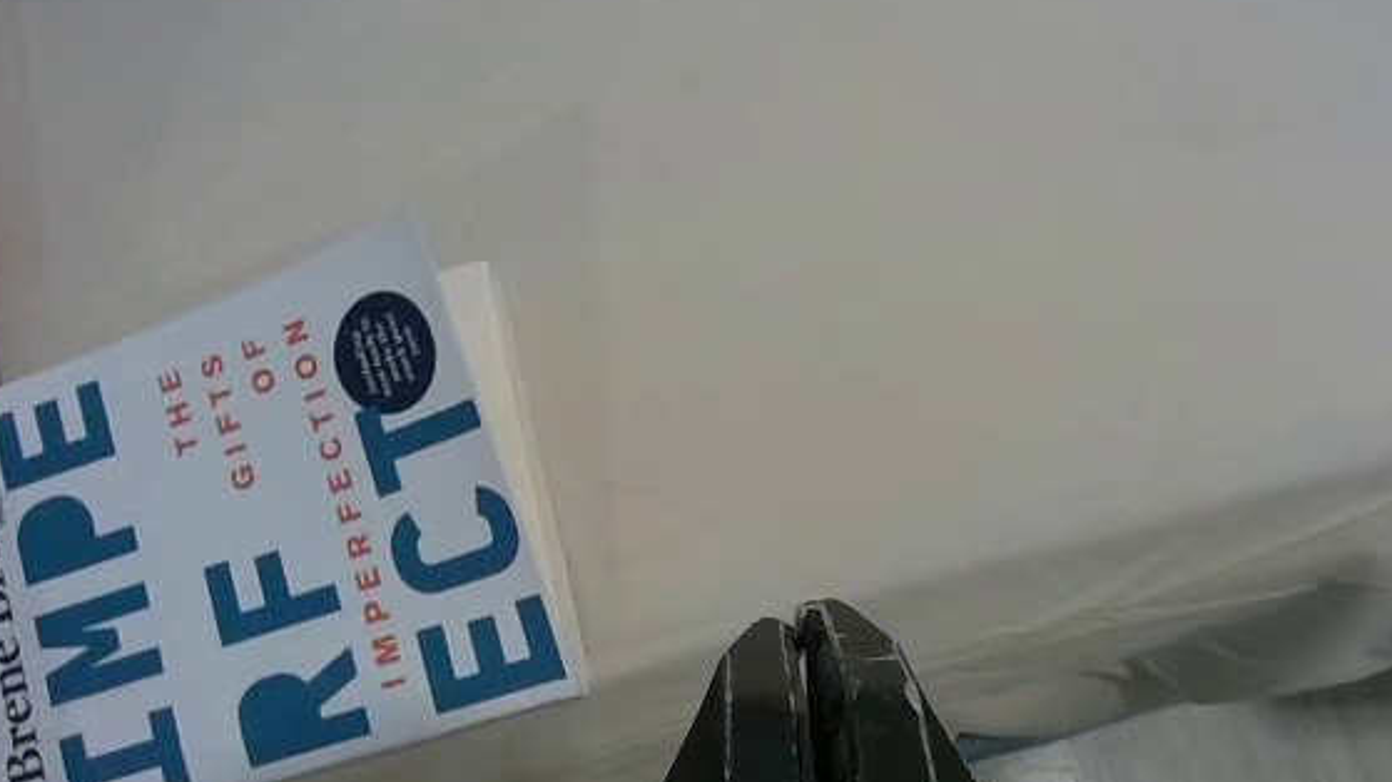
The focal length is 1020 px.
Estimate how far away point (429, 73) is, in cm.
39.9
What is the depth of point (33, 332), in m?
0.362
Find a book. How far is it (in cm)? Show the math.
Position in the image: (240, 551)
Edge pixels: (168, 323), (297, 773)
Size in pixels = √((297 - 168)² + (773 - 323)²) = 468 px
Actual size ≈ 15.0 cm
Distance = focal length · actual size / size in pixels = 1020 · 15.0 / 468 = 32.7 cm
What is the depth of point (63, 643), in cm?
31.4
